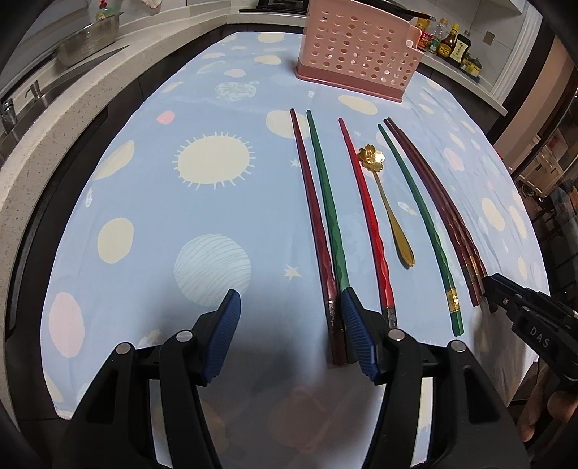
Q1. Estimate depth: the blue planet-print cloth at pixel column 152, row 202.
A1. 14.2 cm

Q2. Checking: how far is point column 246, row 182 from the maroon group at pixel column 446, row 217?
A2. 18.7 cm

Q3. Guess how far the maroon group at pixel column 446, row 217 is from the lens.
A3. 17.7 cm

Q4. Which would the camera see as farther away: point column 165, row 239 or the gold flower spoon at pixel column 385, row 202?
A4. the gold flower spoon at pixel column 385, row 202

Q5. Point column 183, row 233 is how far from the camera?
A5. 13.5 cm

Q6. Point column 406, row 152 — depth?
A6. 21.4 cm

